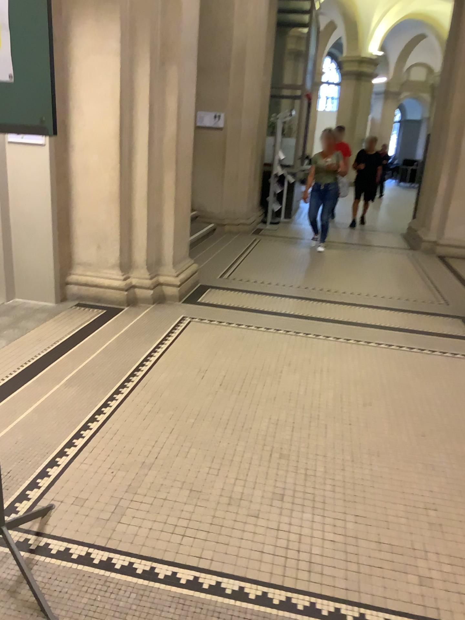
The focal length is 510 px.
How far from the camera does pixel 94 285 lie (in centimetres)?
450

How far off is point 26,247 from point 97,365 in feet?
5.12

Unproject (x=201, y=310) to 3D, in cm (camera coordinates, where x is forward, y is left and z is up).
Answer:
(454, 27, -6)

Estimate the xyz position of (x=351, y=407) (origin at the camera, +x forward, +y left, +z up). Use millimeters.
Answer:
(3035, -705, -611)

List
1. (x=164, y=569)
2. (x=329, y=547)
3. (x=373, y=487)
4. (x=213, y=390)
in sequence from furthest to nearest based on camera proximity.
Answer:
1. (x=213, y=390)
2. (x=373, y=487)
3. (x=329, y=547)
4. (x=164, y=569)

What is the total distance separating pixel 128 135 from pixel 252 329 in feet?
6.21

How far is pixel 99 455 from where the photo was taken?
2.38 metres

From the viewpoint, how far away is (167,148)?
446 centimetres

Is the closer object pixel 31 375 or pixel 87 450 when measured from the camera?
pixel 87 450

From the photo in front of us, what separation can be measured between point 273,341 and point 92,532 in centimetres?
226

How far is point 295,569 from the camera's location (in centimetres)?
184

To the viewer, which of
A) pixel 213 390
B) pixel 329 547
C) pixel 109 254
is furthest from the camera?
pixel 109 254

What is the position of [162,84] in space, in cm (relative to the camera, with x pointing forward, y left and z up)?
(428, 58, 182)

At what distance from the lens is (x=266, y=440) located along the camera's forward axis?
8.61 ft

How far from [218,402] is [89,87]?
2726mm

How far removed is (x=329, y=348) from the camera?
389 centimetres

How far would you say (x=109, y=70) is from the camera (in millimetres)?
4062

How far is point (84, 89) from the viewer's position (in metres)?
4.06

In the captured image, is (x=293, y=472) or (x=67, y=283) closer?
(x=293, y=472)

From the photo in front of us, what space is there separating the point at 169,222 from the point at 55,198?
3.21ft

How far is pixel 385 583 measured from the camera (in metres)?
1.82

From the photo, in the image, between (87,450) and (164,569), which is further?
(87,450)

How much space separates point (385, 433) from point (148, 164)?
2.90 meters
